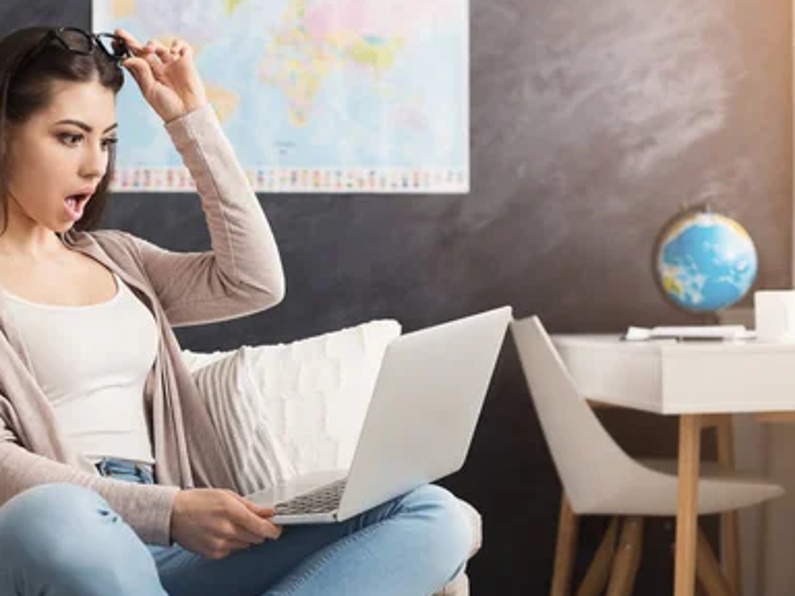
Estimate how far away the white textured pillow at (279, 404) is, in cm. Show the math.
Edge pixels: (186, 364), (401, 327)
True size ~ 37.2 cm
Apparent size = sqrt((401 - 186)**2 + (364 - 327)**2) = 218 px
Focal length ~ 1500 px
Depth = focal length * true size / apparent size = 1500 * 37.2 / 218 = 256.0 cm
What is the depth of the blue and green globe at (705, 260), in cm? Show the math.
Edge pixels: (653, 260), (758, 260)
True size ~ 23.7 cm
Apparent size = 758 - 653 = 105 px
Depth = focal length * true size / apparent size = 1500 * 23.7 / 105 = 338.6 cm
